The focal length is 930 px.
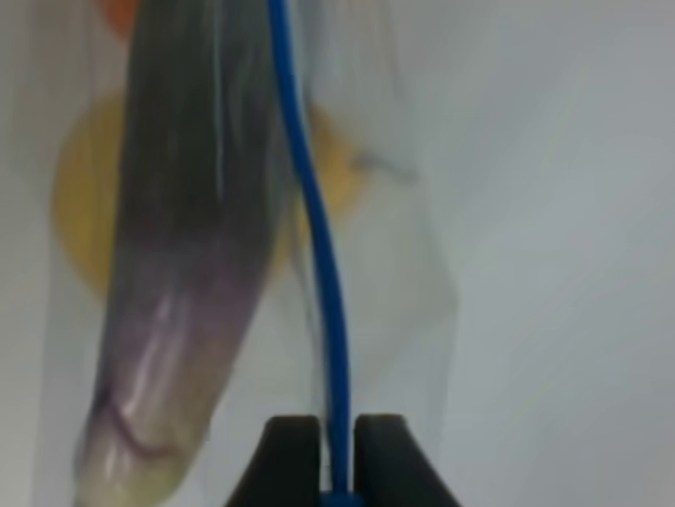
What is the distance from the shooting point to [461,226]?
0.39 meters

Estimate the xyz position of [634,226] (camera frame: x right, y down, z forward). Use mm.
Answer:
(131, -12, 418)

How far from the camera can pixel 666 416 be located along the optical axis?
44.1cm

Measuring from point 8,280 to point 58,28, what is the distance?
9.3 centimetres

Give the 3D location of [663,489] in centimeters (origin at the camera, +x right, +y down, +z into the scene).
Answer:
(15.1, 11.0, 44.3)

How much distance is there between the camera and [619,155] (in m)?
0.41

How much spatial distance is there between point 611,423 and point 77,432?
0.24m

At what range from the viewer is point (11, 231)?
33.7 cm

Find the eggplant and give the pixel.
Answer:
[188,217]

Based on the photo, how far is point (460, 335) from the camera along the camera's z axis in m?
0.40

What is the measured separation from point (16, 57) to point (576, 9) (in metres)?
0.22

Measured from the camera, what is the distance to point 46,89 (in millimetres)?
335

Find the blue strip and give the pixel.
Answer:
(310,185)

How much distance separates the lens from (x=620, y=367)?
1.405ft

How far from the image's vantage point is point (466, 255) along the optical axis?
391mm

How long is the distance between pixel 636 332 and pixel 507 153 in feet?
0.35
